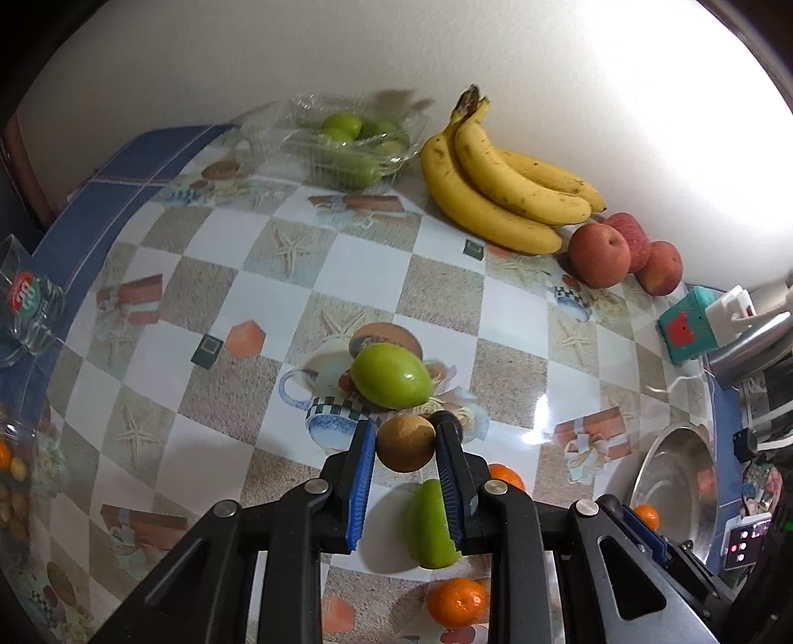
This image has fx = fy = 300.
The width across the green round fruit near <389, 376> works out to 2.0 inches.
The distance between the lens and the tan round fruit near <406, 439> is 4.8 inches.
The Euclidean distance from the green round fruit near <389, 376> to the orange near <455, 605> measures 5.8 inches.
